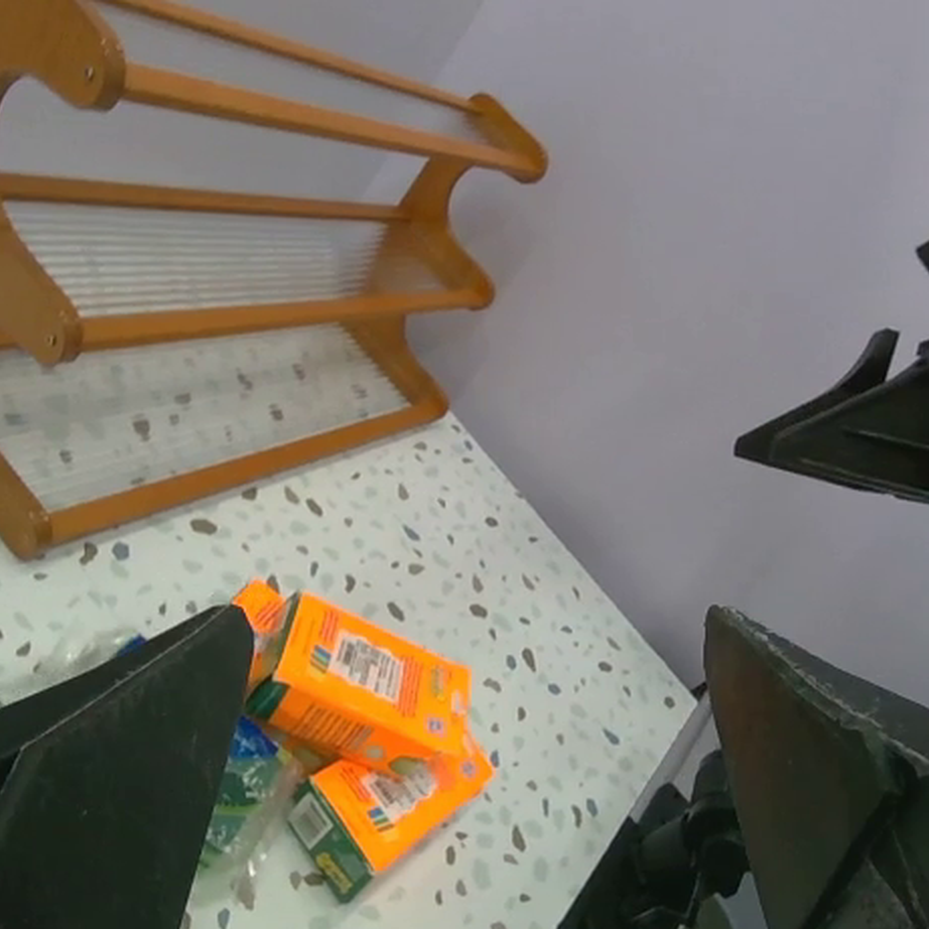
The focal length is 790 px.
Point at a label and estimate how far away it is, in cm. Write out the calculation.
Position in the image: (363, 664)
Opposite edges: (334, 650), (401, 682)
Apparent size = √((401 − 334)² + (682 − 650)²) = 74 px
Physical size ≈ 4.8 cm
Distance = focal length × physical size ÷ apparent size = 790 × 4.8 ÷ 74 = 51.2 cm
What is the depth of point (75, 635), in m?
0.489
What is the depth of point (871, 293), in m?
0.744
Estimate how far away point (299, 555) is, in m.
0.653
